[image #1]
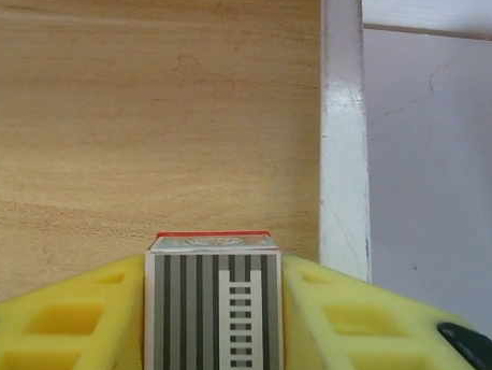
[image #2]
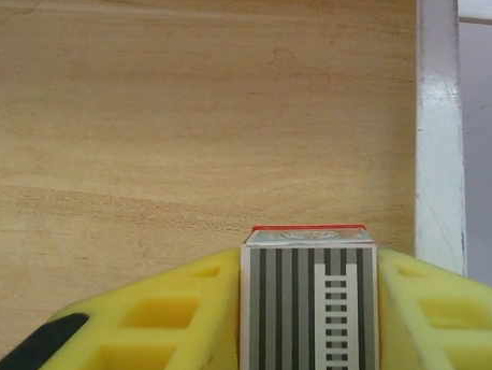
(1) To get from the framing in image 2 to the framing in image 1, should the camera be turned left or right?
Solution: right
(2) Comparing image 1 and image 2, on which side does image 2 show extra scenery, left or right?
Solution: left
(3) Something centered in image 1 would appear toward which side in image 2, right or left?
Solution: right
